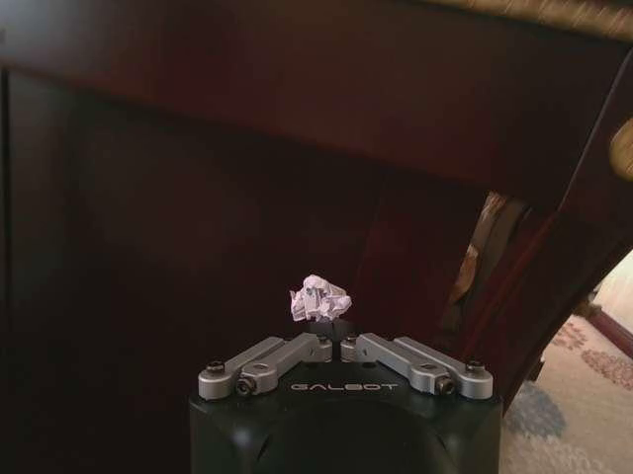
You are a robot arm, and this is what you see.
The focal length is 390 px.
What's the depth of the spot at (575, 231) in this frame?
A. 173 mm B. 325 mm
B. 325 mm
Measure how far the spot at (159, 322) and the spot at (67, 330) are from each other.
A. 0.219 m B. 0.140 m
B. 0.140 m
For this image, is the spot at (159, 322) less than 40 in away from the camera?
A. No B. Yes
B. Yes
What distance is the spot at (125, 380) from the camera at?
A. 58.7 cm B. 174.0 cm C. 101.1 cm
A. 58.7 cm
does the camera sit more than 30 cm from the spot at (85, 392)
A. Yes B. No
A. Yes
